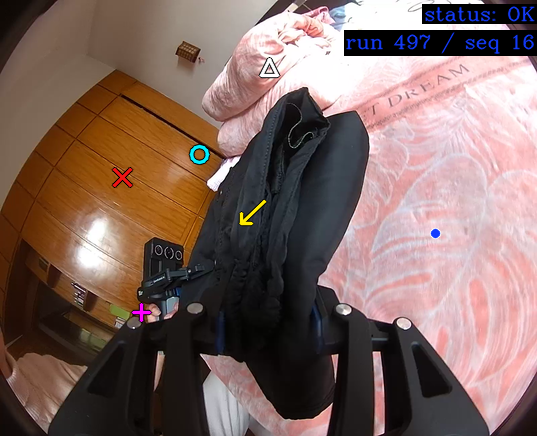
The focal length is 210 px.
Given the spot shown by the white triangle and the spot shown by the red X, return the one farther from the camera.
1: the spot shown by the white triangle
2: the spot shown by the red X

2

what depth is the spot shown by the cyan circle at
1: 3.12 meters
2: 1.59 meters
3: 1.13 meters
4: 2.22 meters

4

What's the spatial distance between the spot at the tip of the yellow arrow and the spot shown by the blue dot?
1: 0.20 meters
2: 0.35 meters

1

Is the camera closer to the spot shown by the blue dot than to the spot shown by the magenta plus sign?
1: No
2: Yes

2

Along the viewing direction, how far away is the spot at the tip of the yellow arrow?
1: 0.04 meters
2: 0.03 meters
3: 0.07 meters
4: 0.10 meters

4

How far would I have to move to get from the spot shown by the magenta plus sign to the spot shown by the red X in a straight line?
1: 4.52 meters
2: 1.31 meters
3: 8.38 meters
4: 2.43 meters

2

